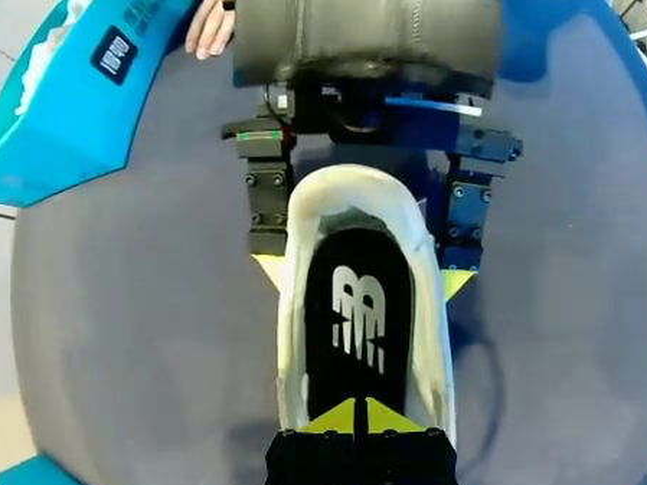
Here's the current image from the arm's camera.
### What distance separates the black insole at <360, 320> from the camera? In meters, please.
0.163 m

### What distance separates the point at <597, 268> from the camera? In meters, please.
0.172 m

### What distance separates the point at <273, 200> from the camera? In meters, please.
0.146 m

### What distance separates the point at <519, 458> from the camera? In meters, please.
0.158 m

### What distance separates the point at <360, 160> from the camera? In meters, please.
0.218 m

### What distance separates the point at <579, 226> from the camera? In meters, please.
0.181 m

